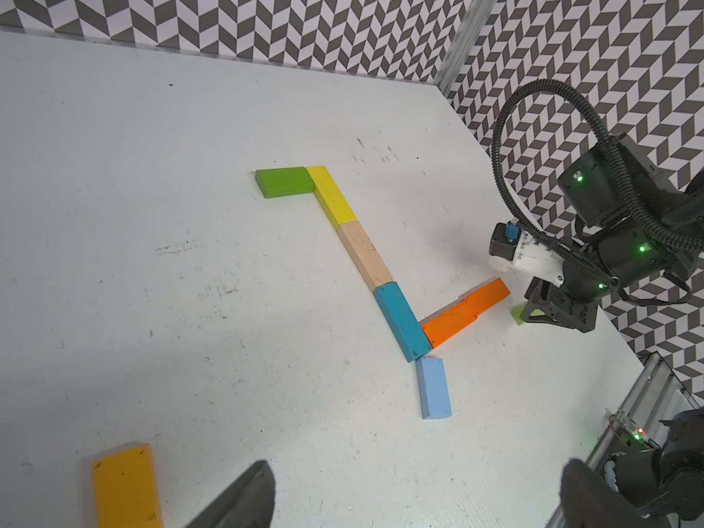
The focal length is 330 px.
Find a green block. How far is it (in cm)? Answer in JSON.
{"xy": [278, 181], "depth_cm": 39.6}
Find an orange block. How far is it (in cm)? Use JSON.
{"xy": [445, 326], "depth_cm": 41.2}
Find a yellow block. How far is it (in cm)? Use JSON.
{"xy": [125, 475], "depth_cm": 21.7}
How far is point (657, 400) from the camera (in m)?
0.545
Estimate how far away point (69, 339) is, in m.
0.247
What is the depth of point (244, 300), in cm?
32.1
